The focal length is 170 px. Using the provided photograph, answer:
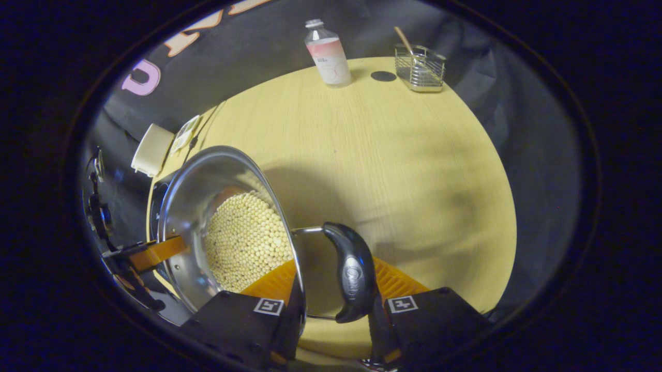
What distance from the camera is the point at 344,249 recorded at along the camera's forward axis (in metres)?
0.100

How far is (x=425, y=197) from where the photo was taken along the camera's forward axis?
0.186 metres

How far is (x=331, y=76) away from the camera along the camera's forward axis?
25.0 cm

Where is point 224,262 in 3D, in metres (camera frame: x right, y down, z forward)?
(-0.158, 0.122, 0.188)

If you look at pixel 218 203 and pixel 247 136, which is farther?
pixel 247 136

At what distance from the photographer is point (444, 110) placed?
8.31 inches

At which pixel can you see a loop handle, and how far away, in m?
(351, 271), 0.091 m

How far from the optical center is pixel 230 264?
184 mm

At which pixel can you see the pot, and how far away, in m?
(227,227), 0.205 m

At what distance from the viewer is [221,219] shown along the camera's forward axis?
21.1 centimetres

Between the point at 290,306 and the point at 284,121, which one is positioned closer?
the point at 290,306

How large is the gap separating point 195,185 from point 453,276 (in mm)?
378

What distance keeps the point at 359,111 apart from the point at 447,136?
6.02 inches

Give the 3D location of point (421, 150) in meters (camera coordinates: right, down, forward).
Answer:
(0.128, -0.065, 0.204)

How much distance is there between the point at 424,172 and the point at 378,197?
0.245 feet

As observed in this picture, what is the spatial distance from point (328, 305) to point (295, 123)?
33.0 centimetres

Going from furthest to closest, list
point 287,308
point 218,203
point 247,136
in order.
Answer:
1. point 247,136
2. point 218,203
3. point 287,308

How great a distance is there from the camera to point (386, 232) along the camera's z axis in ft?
0.609

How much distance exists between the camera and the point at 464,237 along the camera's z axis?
0.155 meters

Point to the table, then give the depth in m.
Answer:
(414, 170), 0.199 m
